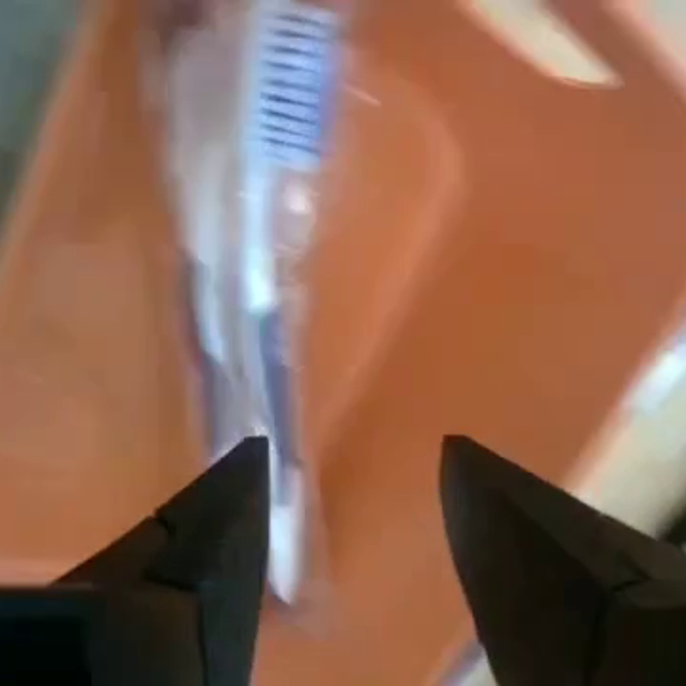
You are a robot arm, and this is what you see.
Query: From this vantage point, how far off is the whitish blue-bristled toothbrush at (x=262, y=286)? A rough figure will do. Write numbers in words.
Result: thirteen centimetres
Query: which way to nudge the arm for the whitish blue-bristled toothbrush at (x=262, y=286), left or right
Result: left
